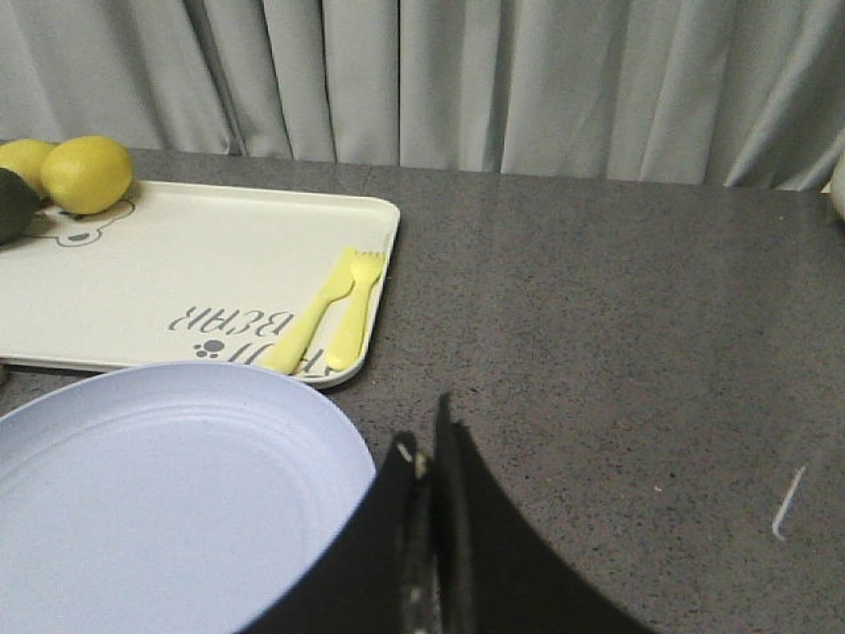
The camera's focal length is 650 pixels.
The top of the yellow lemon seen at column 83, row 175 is 6.4 centimeters above the counter.
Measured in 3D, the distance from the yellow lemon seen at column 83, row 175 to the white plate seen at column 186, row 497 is 33.6 centimeters.
